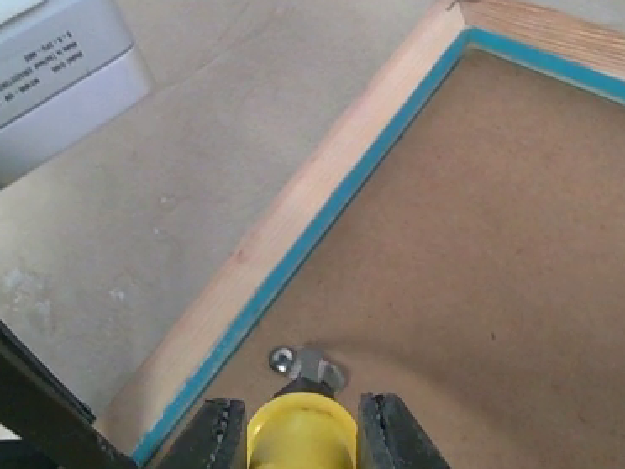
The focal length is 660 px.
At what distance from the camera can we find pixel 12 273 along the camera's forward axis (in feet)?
0.754

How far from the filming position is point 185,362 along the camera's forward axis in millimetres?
183

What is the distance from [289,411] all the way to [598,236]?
11.6 cm

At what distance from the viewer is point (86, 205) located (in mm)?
234

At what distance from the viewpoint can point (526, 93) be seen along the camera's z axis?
20.2 cm

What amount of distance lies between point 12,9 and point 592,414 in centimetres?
15.0

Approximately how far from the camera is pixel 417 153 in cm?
20.1

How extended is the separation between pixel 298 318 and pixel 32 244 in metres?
0.109

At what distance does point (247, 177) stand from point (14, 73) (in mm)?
116

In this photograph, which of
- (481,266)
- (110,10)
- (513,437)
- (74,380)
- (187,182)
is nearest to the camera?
(110,10)

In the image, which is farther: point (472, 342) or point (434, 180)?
point (434, 180)

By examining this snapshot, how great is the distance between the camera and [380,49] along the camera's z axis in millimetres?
229

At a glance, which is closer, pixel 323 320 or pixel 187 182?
pixel 323 320

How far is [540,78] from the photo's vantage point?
20.3cm

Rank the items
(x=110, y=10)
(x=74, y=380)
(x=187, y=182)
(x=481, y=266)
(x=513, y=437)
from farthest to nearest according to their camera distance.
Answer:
(x=187, y=182) > (x=74, y=380) > (x=481, y=266) > (x=513, y=437) > (x=110, y=10)

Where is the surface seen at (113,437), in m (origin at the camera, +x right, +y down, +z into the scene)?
(-0.054, 0.055, 0.179)

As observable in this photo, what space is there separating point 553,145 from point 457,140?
28mm

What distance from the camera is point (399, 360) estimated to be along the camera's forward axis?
17.5 cm

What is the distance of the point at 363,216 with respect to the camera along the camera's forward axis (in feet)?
0.644

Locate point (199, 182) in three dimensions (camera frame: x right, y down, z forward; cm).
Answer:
(-3.9, -1.8, 22.5)

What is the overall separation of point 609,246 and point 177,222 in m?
0.132

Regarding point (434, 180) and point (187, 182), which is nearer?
point (434, 180)

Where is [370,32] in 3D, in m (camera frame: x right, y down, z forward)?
(0.021, -0.072, 0.233)
